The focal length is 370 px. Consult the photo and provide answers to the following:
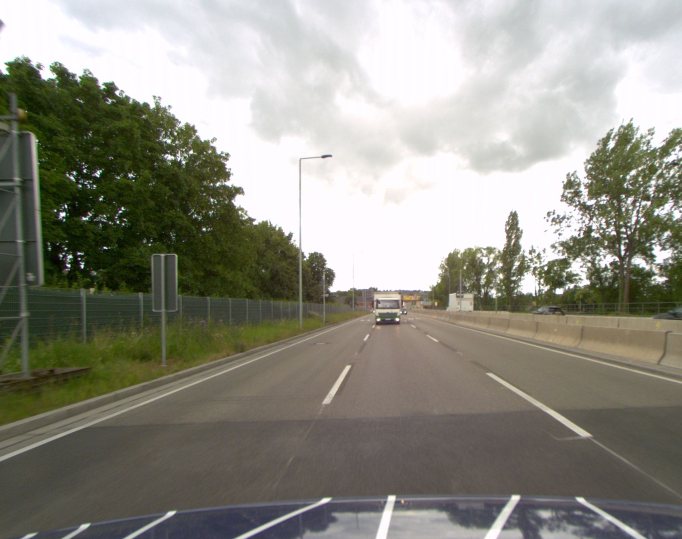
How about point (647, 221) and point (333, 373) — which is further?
point (647, 221)

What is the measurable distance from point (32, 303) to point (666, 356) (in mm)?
15216

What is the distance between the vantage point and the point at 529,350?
1056 centimetres

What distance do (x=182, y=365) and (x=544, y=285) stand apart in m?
62.1

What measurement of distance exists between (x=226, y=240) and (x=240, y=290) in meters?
4.15

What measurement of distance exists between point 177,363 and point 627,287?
4452 centimetres

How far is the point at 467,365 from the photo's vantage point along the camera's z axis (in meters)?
8.26

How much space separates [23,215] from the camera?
22.6ft

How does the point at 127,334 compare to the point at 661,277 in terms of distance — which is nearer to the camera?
the point at 127,334

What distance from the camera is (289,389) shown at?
7729 mm

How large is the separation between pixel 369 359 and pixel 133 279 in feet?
45.7

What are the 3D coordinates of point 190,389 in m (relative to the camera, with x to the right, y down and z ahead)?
(-3.16, 2.63, 8.20)

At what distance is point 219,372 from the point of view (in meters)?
10.5

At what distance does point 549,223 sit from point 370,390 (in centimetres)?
4440

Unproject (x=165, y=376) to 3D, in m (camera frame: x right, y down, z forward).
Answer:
(-4.19, 2.67, 9.44)

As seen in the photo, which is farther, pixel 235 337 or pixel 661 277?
pixel 661 277

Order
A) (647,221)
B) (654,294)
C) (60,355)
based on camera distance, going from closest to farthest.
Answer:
(60,355) < (647,221) < (654,294)

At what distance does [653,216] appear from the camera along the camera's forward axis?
3236 centimetres

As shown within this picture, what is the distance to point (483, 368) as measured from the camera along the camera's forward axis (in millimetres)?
7938

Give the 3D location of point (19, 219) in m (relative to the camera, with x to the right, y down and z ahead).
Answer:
(-5.08, -0.72, 6.87)

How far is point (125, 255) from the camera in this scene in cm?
2022

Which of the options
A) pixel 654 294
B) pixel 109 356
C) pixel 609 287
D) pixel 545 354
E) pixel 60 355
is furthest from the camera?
pixel 609 287

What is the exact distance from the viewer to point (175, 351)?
11758 millimetres
